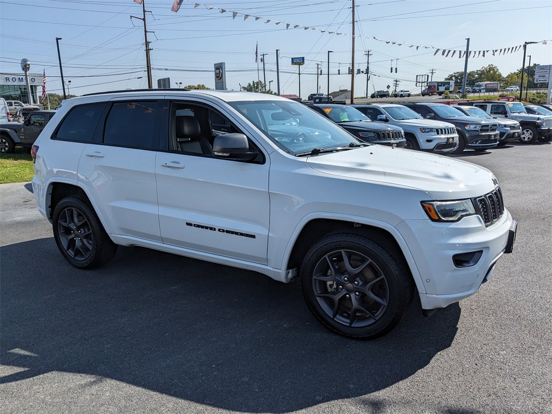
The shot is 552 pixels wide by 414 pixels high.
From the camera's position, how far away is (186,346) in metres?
3.52

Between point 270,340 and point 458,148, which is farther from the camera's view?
point 458,148

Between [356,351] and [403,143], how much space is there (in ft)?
34.0

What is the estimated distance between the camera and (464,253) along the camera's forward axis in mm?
3178

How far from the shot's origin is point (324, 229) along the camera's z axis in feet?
12.3

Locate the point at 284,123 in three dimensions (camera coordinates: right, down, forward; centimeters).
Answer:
(8, -78, 438)

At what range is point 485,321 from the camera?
3.82 m

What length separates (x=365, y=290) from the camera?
11.3 ft

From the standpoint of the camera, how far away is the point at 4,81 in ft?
221

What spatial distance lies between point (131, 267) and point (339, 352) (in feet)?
9.27

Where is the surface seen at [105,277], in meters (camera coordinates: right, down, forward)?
(-1.81, 0.75, 4.96)

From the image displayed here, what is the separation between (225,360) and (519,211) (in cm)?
606

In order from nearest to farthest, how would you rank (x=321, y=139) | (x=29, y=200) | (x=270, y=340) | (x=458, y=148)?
(x=270, y=340) → (x=321, y=139) → (x=29, y=200) → (x=458, y=148)

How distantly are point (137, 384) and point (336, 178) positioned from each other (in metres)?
1.97

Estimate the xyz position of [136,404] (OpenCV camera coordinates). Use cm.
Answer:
(-86, 120, 285)

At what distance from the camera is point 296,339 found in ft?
11.8

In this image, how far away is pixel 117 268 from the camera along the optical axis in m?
5.25

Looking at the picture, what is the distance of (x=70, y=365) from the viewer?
328 centimetres

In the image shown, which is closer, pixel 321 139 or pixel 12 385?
pixel 12 385

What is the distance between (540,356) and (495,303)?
35.9 inches

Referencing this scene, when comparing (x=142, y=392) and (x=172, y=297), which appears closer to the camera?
(x=142, y=392)

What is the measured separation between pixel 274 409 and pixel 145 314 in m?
1.74

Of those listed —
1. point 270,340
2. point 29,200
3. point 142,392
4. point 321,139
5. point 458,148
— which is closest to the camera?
point 142,392
